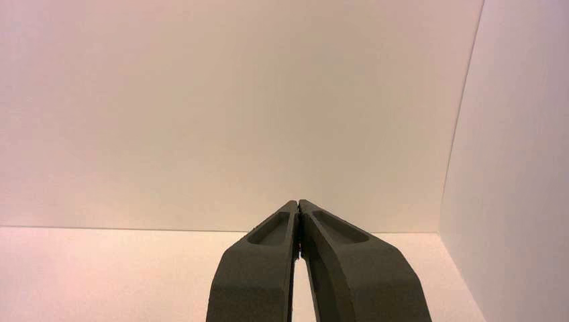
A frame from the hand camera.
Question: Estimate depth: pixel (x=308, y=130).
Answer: approximately 48.3 centimeters

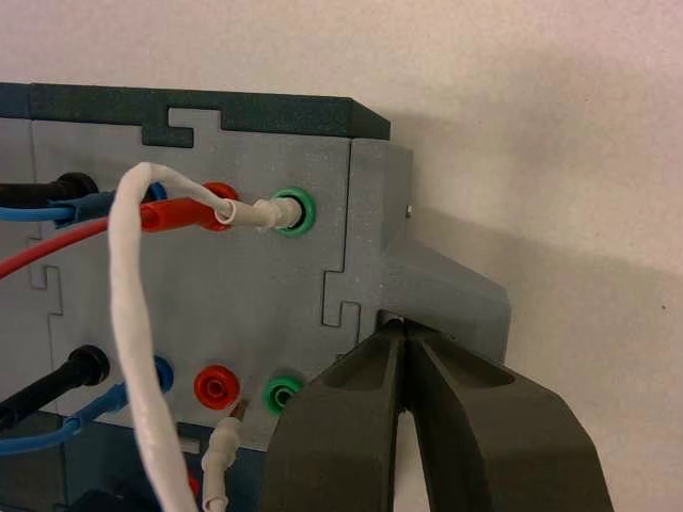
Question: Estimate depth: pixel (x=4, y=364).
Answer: approximately 15.8 centimeters

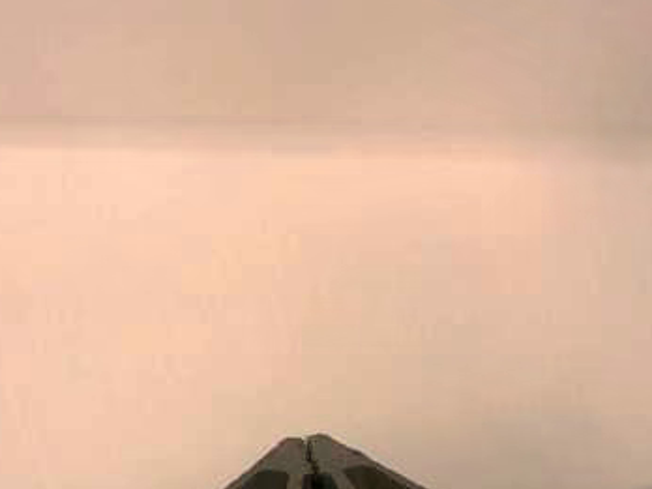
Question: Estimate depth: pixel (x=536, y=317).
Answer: approximately 51.9 centimeters

